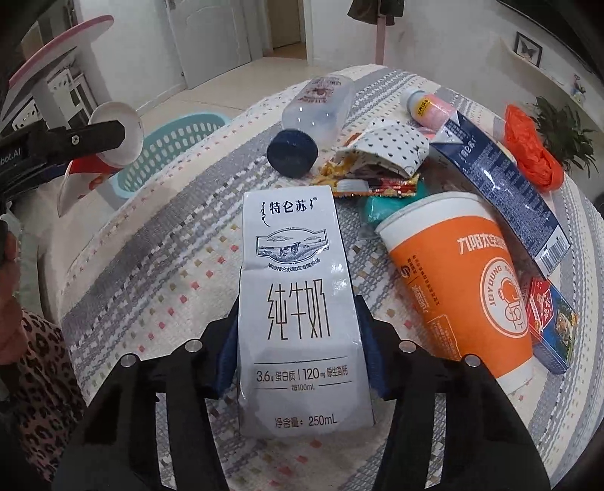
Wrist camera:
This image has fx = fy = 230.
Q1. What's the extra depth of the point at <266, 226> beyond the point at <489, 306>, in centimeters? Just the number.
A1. 4.1

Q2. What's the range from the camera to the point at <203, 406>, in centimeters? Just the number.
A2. 5.1

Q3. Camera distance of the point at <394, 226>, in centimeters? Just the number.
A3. 12.5

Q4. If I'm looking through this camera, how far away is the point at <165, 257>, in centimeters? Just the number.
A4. 15.9

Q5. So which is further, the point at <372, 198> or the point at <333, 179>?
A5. point at <333, 179>

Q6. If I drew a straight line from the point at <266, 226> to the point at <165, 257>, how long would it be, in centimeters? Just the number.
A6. 9.7

